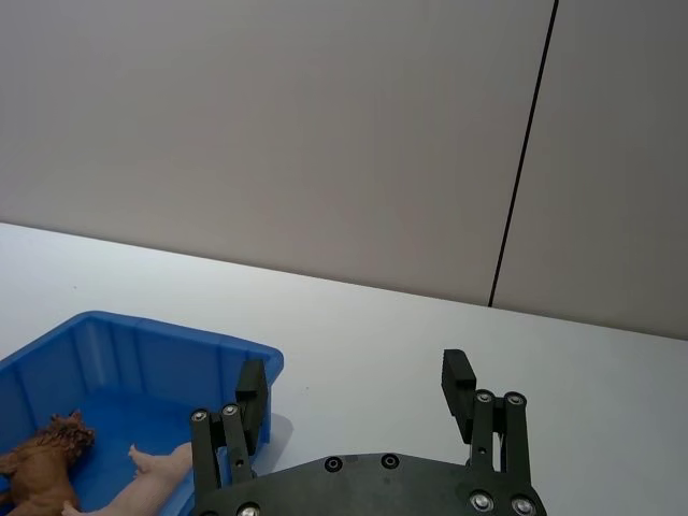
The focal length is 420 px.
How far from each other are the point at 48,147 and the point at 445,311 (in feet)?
2.012

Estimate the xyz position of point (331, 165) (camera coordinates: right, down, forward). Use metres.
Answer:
(-0.014, -0.117, 0.529)

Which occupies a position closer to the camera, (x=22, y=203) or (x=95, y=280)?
(x=95, y=280)

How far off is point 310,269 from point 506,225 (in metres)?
0.263

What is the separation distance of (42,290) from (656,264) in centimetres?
71.9

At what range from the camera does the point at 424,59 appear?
46.0 centimetres

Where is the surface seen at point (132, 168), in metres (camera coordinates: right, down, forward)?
(-0.299, -0.129, 0.599)

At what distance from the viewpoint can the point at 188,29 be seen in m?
0.509

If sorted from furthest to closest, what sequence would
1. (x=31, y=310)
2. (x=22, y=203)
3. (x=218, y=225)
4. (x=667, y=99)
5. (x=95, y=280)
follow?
(x=22, y=203) → (x=218, y=225) → (x=95, y=280) → (x=31, y=310) → (x=667, y=99)

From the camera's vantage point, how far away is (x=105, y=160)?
60.4 centimetres

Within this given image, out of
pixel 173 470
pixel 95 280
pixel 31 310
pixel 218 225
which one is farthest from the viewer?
pixel 218 225

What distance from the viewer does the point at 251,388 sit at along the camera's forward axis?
5.77 inches

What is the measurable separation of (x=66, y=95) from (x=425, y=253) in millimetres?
535

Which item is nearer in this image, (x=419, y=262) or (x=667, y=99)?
(x=667, y=99)

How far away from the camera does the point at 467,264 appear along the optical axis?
0.533 metres

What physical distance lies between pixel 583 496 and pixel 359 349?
0.223 meters

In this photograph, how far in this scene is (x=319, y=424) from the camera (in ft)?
1.135

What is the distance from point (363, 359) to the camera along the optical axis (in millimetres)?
427

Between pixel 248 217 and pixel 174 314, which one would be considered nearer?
pixel 174 314

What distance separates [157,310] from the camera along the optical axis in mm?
488

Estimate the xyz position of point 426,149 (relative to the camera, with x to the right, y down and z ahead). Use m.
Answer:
(0.097, -0.127, 0.494)

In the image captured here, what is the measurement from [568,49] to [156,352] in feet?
1.570

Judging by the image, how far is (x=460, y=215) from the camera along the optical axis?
512 millimetres
